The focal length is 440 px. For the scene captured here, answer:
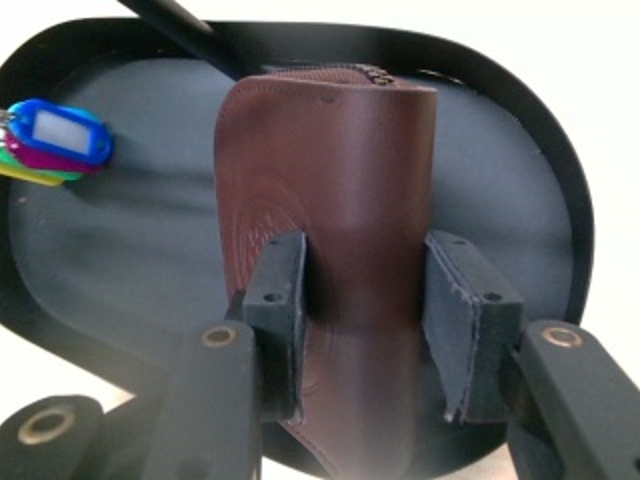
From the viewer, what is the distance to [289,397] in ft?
0.252

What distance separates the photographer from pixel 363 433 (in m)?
0.106

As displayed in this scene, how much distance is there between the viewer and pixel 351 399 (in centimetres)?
10.5

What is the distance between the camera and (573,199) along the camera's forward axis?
0.138m

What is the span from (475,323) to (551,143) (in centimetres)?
9.2

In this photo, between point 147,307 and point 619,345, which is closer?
point 619,345

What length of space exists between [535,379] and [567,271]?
94 millimetres

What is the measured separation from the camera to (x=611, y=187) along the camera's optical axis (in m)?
0.143

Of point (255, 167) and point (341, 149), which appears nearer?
point (341, 149)

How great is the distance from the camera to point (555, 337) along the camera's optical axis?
69mm

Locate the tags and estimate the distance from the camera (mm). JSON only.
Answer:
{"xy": [43, 141], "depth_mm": 197}

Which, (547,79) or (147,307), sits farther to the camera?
(147,307)

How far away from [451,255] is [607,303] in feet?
0.279

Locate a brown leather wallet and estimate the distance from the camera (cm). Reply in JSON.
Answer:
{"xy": [333, 189], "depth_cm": 9.3}

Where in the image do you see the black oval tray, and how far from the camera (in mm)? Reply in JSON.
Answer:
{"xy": [543, 151], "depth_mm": 148}

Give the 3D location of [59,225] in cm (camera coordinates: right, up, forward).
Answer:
(-14.2, 0.8, 23.7)

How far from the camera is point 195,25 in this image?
16.1 cm

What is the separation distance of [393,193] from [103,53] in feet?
0.691

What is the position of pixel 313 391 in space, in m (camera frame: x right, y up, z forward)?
(-0.002, -0.042, 0.121)

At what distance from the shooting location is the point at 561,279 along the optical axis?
14.4 cm
